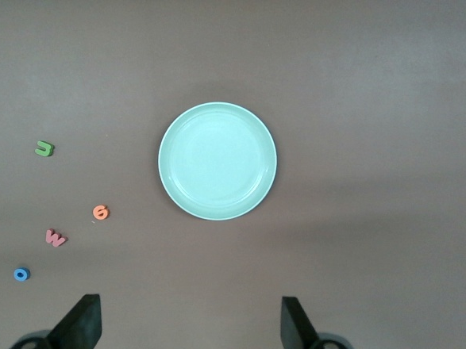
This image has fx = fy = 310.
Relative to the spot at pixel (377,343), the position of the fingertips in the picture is higher.
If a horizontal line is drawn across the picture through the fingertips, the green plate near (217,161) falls above it.
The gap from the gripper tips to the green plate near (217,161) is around 38.8 centimeters.
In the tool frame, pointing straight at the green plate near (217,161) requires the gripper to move up.
